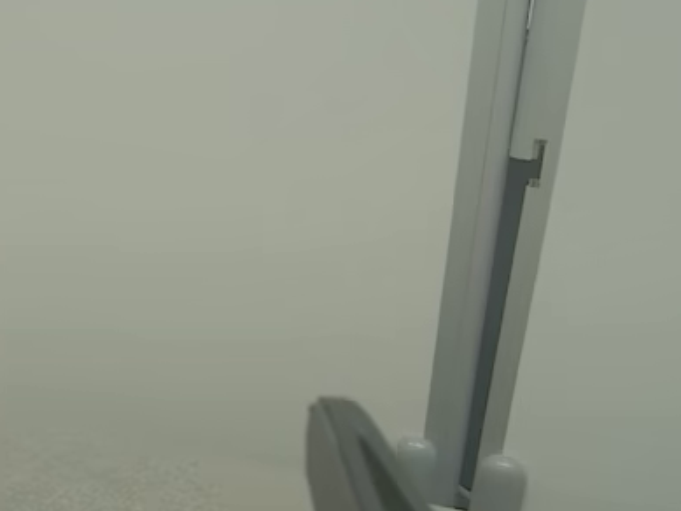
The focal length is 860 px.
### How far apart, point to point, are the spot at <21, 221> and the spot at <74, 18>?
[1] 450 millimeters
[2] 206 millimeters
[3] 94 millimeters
2

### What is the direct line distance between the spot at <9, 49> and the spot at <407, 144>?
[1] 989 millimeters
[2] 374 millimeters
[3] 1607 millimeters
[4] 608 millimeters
2

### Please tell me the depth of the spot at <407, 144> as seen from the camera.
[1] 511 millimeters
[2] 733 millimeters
2

